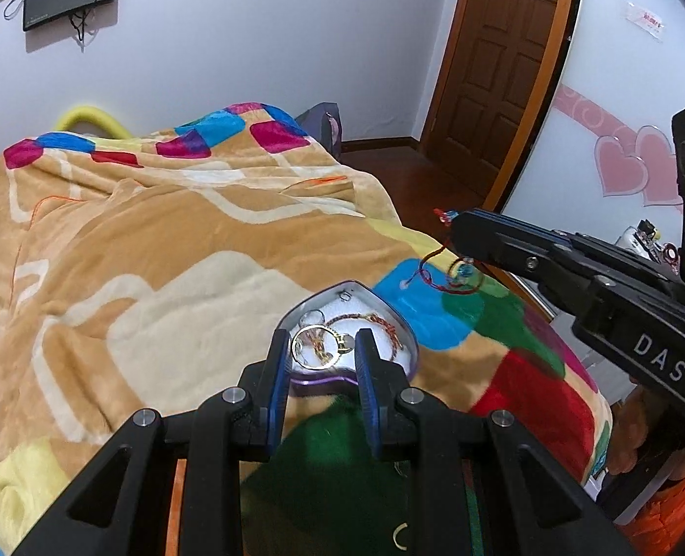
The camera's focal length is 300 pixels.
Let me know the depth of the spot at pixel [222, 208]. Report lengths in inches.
The spot at pixel [222, 208] sits about 11.9 in away.
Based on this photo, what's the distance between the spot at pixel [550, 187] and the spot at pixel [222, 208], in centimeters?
Straight line: 110.3 cm.
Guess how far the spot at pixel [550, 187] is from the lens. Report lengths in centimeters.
88.5 cm from the camera.
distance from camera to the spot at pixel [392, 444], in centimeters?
That's 6.8 cm.
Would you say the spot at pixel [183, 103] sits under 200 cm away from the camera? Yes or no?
yes
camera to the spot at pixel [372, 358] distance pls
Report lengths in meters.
It's roughly 0.102 m from the lens.
